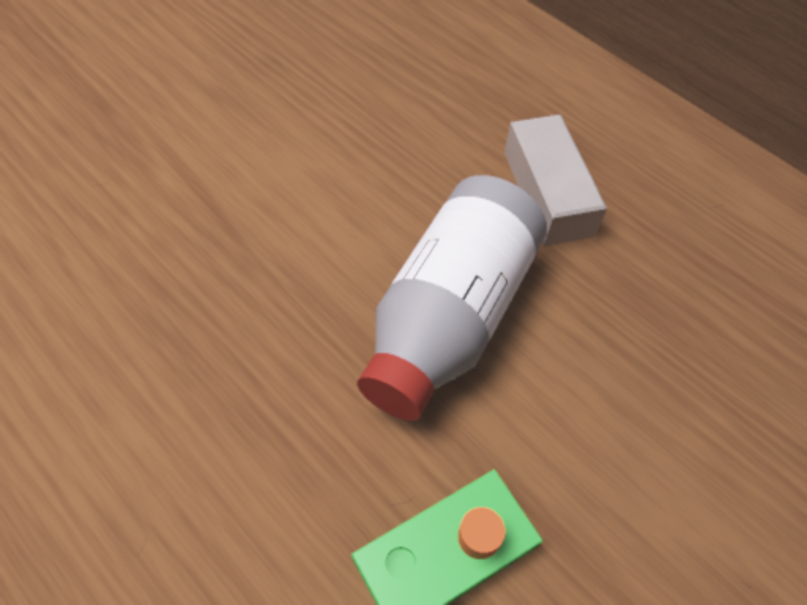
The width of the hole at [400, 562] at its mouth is 1.2 centimetres.
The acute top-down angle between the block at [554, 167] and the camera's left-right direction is 77°.
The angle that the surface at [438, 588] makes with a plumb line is 90°.
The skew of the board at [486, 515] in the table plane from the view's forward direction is 57°.
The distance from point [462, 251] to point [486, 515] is 11.0 centimetres.
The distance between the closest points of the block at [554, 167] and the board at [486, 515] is 12.7 centimetres.
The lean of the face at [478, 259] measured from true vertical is 73°.
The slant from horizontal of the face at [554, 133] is 0°.
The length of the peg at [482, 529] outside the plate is 1.2 centimetres.
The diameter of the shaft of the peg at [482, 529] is 1.7 centimetres.
